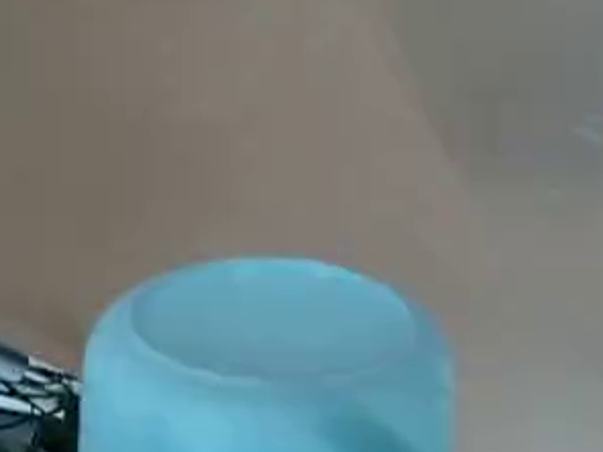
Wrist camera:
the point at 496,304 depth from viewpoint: 14.8 in
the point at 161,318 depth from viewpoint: 4.3 in
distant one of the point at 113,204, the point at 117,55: the point at 113,204
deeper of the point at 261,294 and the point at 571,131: the point at 571,131
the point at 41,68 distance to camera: 10.7 in
